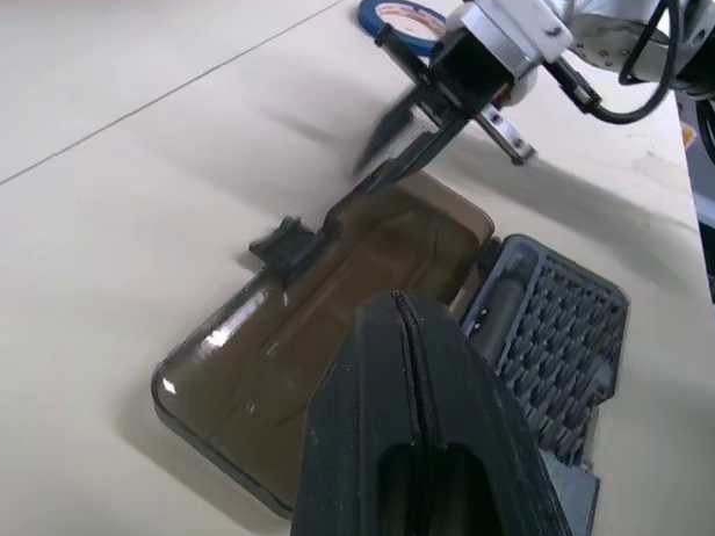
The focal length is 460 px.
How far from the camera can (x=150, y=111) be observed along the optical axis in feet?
0.954

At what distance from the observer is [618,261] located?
0.316 meters

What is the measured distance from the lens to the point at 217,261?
0.745ft

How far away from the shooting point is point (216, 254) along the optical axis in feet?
0.753

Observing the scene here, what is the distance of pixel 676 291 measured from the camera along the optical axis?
0.312 metres

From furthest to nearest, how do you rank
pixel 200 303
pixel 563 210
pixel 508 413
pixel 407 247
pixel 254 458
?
1. pixel 563 210
2. pixel 407 247
3. pixel 200 303
4. pixel 254 458
5. pixel 508 413

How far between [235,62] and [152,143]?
0.125 meters

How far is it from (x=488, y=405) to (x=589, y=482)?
0.164m

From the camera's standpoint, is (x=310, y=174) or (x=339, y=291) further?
(x=310, y=174)

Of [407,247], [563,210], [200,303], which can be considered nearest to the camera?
[200,303]

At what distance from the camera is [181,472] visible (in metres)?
0.162

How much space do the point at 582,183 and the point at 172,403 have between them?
347 millimetres

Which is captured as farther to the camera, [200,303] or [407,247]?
[407,247]

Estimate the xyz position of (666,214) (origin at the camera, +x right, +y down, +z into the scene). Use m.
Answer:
(0.259, -0.045, 0.382)

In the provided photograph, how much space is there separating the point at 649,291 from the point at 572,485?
175 mm

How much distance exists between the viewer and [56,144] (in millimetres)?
252

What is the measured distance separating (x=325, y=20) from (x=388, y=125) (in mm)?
244

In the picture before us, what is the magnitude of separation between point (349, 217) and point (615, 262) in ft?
0.626

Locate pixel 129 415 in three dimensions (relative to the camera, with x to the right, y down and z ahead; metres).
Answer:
(-0.085, 0.056, 0.169)

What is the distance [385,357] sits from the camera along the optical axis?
0.068m

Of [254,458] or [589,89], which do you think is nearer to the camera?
[254,458]

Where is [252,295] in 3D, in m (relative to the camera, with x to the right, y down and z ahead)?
(-0.049, 0.013, 0.212)

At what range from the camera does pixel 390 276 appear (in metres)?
0.244
